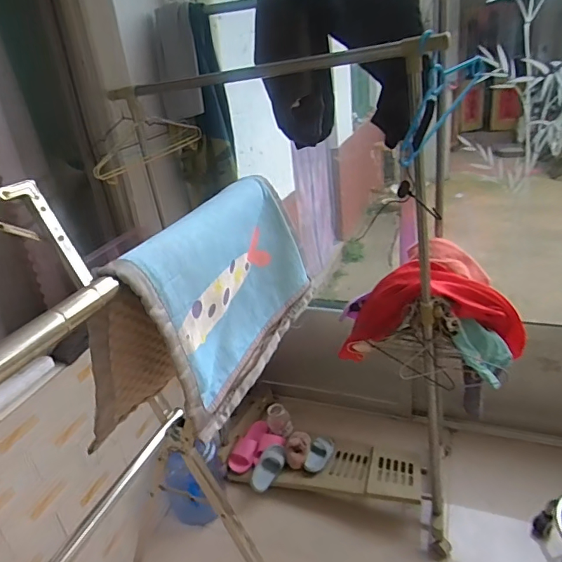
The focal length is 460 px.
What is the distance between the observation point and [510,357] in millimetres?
1251

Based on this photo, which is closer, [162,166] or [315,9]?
[315,9]

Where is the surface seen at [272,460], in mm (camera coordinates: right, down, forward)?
(-34, 713, 1848)

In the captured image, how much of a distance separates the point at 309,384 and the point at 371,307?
1002 millimetres

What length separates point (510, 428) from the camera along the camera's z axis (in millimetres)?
2079

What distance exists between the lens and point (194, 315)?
527 millimetres

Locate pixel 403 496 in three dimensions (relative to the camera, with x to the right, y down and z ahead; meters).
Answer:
(0.433, 0.759, 1.654)

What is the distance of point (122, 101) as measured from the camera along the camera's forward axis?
1.345 meters

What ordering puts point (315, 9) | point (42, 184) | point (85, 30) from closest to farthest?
1. point (315, 9)
2. point (85, 30)
3. point (42, 184)

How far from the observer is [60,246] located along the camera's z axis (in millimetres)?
905

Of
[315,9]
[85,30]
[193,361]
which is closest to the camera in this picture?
[193,361]

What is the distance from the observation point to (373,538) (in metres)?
1.936

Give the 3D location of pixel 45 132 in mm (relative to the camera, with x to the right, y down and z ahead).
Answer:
(-818, -516, 1548)

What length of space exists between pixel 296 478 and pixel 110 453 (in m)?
0.734

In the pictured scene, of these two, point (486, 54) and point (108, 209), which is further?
point (108, 209)

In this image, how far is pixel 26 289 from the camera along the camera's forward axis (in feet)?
4.903

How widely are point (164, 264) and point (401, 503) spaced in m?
1.539

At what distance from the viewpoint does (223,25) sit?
1.606 metres

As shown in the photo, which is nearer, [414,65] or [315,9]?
[414,65]

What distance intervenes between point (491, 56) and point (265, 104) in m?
0.784

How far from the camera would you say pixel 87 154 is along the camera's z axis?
1.587m

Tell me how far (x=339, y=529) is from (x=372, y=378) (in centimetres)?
63.6

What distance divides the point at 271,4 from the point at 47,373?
1.211 m
